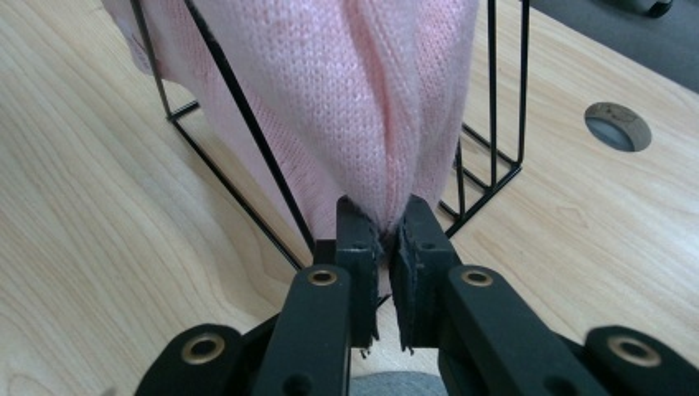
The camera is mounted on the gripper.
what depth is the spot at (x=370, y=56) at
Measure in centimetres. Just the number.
7.7
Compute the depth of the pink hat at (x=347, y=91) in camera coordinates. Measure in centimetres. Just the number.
7.8
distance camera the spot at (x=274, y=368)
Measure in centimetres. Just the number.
4.9
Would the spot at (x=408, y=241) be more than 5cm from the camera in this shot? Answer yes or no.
yes
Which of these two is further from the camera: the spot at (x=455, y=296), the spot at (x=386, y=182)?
spot at (x=386, y=182)
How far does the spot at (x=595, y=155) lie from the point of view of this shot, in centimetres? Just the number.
25.7
